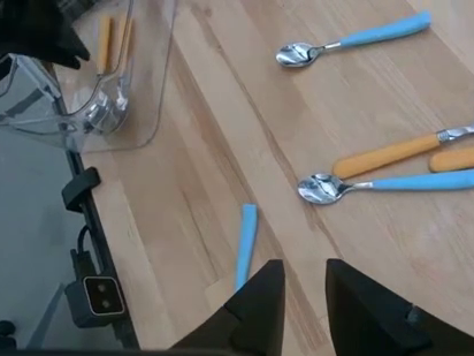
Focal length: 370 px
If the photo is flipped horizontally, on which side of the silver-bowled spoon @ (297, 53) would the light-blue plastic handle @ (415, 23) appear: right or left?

left

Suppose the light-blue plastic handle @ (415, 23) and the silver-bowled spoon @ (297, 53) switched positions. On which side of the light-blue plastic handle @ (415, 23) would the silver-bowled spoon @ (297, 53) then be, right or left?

right

